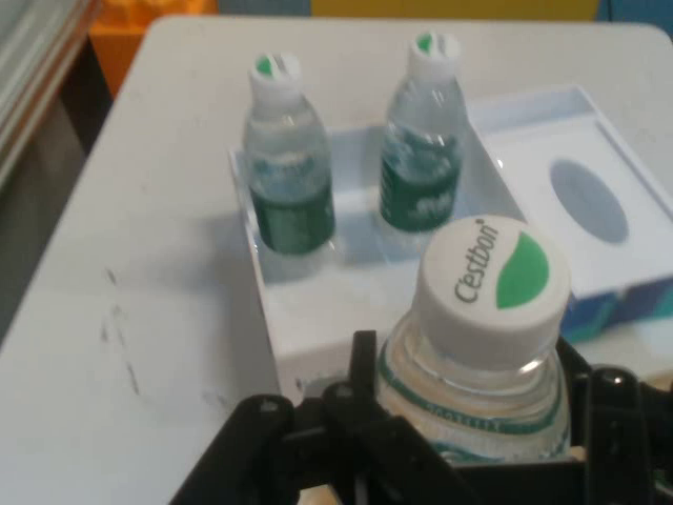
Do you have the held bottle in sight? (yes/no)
Yes.
